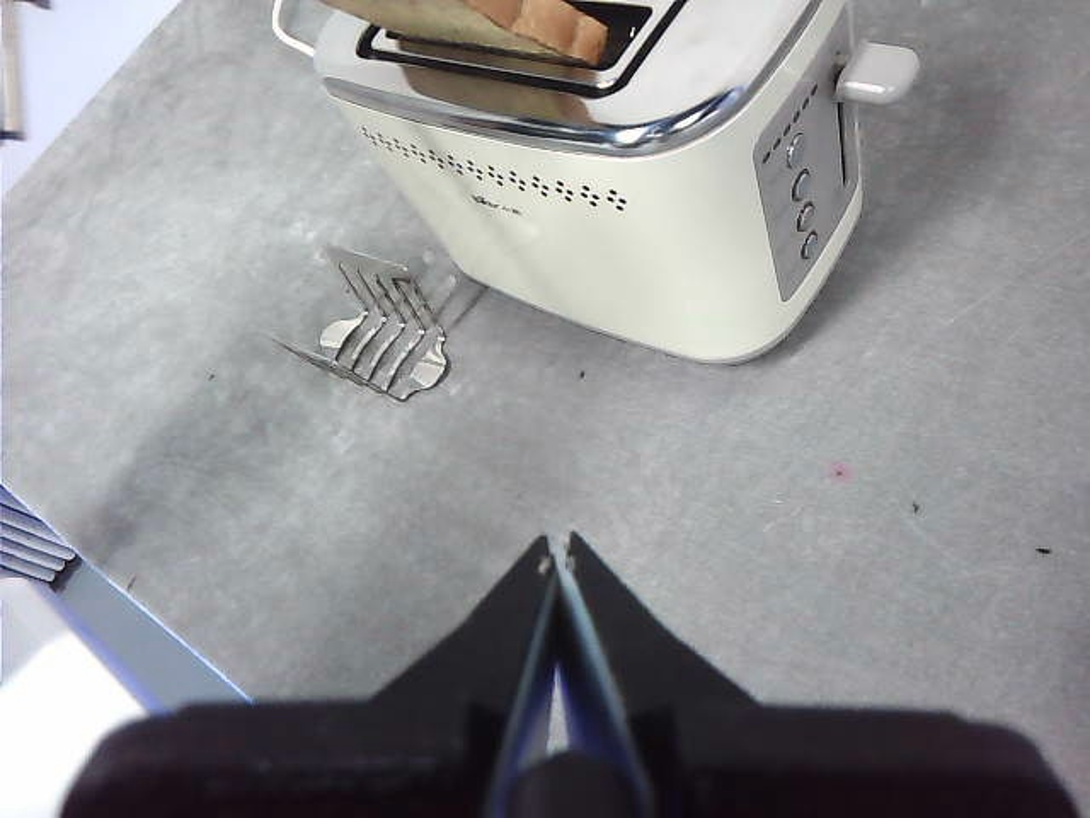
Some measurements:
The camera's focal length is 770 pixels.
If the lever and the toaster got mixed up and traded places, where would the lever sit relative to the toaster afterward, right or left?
left
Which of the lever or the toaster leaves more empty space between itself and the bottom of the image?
the lever
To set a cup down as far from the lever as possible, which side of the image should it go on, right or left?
left
